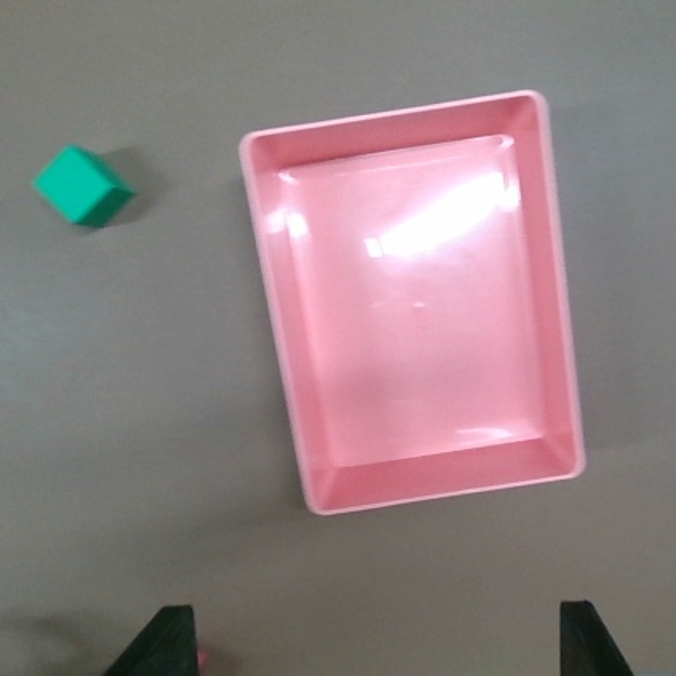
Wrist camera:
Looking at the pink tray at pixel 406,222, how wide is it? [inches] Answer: ~9.7 inches.
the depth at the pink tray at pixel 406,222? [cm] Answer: ~59.3 centimeters.
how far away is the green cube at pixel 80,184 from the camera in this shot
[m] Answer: ~0.532 meters.
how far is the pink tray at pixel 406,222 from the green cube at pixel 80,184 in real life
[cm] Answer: ~28.9 centimeters.
